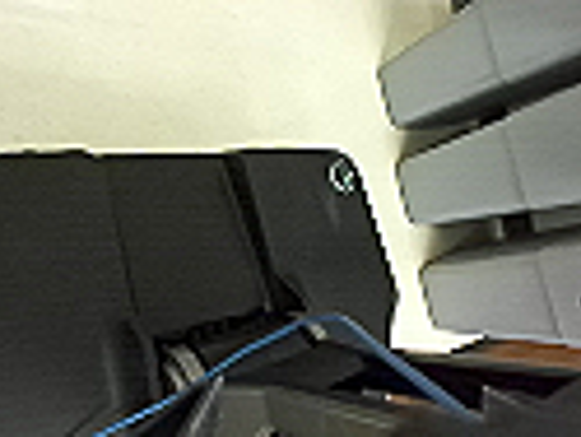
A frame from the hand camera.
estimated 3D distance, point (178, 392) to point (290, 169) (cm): 36.0
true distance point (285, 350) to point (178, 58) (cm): 70.5
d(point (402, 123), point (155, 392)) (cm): 104.3
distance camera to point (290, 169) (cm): 64.2
